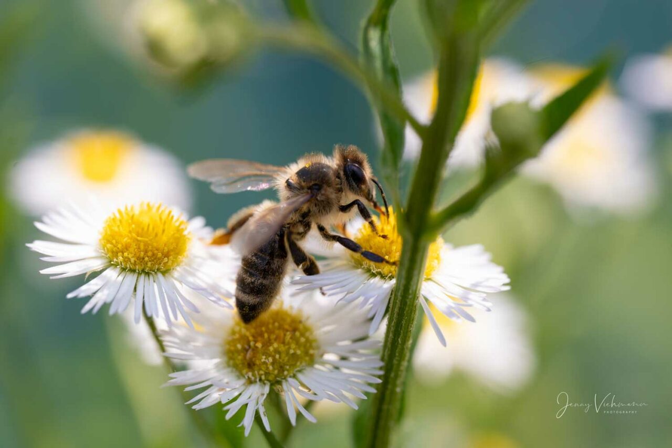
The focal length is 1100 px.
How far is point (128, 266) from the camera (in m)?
0.068
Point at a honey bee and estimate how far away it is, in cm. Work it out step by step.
Pixel: (290, 216)
Opposite edges: (240, 250), (367, 162)
Size in the image = sqrt((367 - 240)^2 + (250 - 162)^2) = 155 px
Real size: about 1.0 cm
Depth = focal length * real size / size in the image = 1100 * 1.0 / 155 = 7.1 cm
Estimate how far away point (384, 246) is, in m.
0.068
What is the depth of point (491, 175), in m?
0.053
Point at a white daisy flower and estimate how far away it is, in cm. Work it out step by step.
Pixel: (277, 357)
Opposite edges: (166, 355), (378, 345)
Size in the image = sqrt((378 - 166)^2 + (355 - 345)^2) = 212 px
Real size: about 1.3 cm
Depth = focal length * real size / size in the image = 1100 * 1.3 / 212 = 6.7 cm
